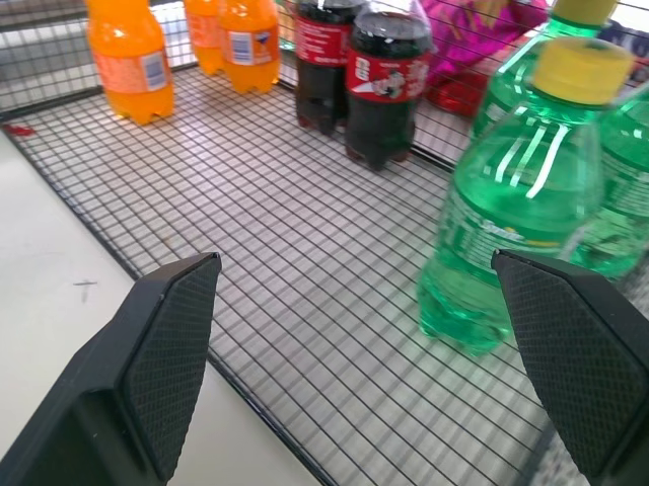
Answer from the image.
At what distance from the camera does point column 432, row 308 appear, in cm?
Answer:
22.7 centimetres
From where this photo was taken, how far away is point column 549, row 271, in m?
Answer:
0.081 metres
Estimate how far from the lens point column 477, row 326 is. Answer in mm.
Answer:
223 millimetres
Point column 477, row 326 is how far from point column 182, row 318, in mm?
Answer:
188 millimetres
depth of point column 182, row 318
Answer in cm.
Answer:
7.8 centimetres
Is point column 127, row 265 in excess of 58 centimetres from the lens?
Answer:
no
